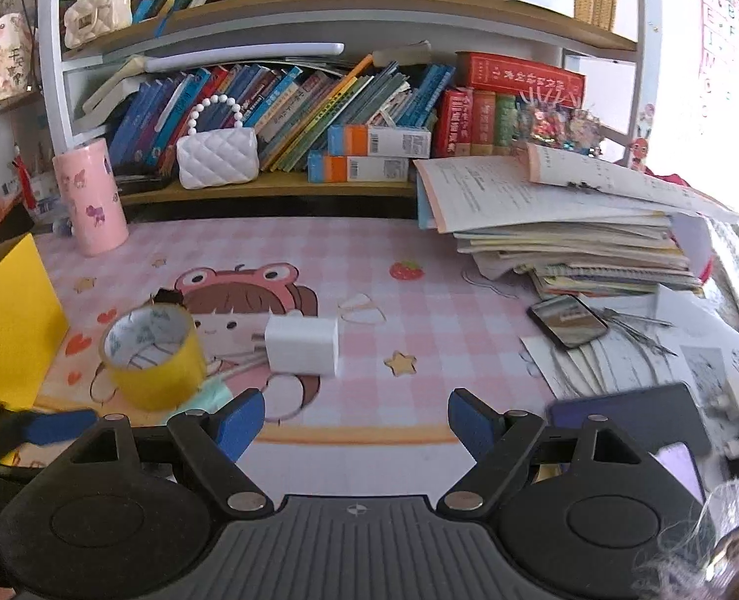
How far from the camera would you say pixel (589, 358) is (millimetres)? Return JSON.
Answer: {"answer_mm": 287}
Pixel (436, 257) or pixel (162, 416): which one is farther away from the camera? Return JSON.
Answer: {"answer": "pixel (436, 257)"}
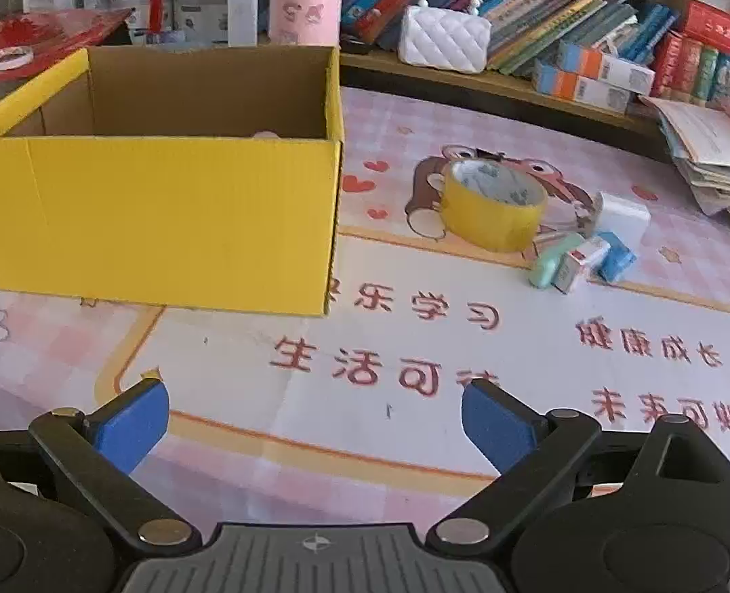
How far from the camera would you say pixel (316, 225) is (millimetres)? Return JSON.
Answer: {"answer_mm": 269}
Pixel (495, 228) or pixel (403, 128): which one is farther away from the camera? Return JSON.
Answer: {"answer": "pixel (403, 128)"}
